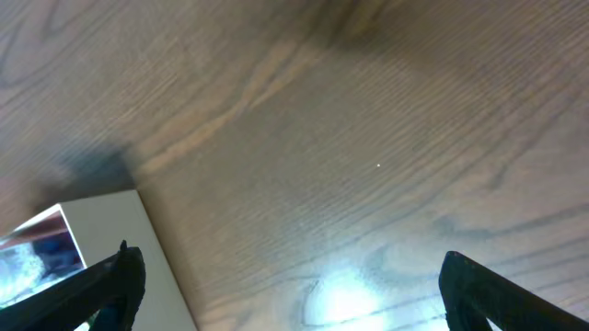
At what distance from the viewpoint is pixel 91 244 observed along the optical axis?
27.1 cm

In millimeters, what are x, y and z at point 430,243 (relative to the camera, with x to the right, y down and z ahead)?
(123, 70, 264)

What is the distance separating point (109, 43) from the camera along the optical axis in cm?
35.3

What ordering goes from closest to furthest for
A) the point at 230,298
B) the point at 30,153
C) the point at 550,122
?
the point at 550,122 < the point at 230,298 < the point at 30,153

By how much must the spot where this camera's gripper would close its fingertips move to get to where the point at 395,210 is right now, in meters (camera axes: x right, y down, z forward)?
(0.094, 0.007, 0.176)

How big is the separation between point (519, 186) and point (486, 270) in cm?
21.4

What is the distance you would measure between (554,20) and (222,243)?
354 millimetres

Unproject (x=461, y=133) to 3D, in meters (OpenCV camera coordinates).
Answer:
(0.144, -0.026, 0.252)

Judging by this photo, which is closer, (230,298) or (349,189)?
(349,189)

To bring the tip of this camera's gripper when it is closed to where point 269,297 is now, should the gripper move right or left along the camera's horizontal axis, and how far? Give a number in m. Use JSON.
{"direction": "left", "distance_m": 0.023}

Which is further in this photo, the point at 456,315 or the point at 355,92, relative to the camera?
the point at 355,92

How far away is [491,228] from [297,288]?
18.5 centimetres

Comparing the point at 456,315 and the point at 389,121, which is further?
the point at 389,121

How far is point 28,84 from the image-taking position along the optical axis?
39.4cm

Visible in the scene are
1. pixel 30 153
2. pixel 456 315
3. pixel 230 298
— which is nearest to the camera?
pixel 456 315

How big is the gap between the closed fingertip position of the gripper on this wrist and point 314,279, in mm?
218

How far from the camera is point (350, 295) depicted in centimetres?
28.7

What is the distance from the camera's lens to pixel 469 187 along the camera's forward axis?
0.829 ft

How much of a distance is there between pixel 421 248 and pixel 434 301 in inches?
1.91

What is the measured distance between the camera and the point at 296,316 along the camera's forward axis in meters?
0.30

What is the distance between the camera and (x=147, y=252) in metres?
0.32

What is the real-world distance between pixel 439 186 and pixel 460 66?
0.10 metres

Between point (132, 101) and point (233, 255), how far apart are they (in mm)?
213

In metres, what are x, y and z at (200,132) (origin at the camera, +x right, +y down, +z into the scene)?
(-0.099, -0.034, 0.324)

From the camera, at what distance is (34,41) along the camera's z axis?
387 millimetres

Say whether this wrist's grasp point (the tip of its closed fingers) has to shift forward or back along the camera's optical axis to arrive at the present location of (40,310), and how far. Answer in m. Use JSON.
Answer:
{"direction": "back", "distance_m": 0.036}

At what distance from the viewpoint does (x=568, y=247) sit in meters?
0.23
